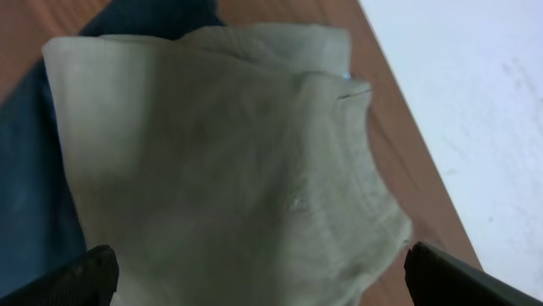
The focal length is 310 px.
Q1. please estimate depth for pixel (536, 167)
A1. Looks like 37.9 centimetres.

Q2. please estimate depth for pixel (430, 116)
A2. Looks like 43.6 centimetres.

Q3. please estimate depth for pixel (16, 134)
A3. Looks like 19.4 centimetres.

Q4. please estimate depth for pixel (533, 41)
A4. Looks like 32.4 centimetres.

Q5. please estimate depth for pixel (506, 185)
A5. Looks like 41.4 centimetres.

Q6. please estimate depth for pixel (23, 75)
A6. Looks like 20.0 centimetres.

